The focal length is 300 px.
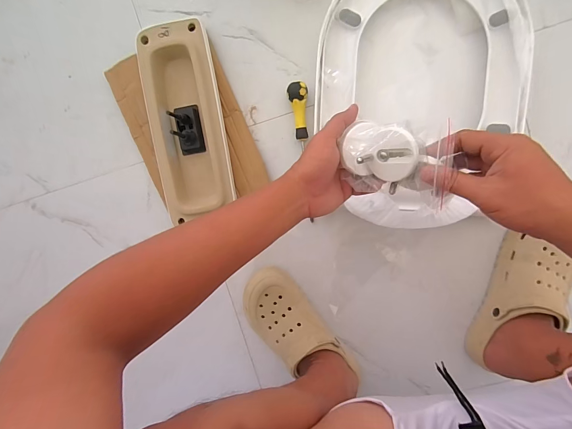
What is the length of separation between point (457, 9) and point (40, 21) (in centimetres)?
68.1

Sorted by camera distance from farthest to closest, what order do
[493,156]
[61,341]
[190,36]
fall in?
[190,36]
[493,156]
[61,341]

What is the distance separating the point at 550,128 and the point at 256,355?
2.220ft

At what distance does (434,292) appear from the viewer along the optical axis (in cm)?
55.6

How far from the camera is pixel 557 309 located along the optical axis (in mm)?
453

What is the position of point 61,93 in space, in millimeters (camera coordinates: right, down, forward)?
(-392, -211, 525)

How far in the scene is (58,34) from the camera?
50.9 centimetres

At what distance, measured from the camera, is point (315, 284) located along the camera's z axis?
1.863 feet

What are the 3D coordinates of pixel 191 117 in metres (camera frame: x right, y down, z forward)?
(-0.154, -0.159, 0.492)

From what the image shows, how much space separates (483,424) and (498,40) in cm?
53.0

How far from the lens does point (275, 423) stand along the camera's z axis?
9.90 inches

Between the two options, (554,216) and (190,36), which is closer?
(554,216)

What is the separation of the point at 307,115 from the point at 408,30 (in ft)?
0.662

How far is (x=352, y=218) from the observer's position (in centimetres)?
53.5

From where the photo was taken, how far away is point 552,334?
42.1 centimetres

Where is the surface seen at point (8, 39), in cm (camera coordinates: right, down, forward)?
(-46.4, -29.2, 50.2)

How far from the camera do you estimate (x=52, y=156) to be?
0.540 m

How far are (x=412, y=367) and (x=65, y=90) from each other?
31.54 inches

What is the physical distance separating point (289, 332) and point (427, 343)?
271mm

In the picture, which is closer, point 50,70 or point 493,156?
point 493,156

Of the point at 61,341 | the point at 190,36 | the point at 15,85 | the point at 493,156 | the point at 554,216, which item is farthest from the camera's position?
the point at 15,85

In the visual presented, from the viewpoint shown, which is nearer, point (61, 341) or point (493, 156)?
point (61, 341)

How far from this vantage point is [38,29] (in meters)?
0.507
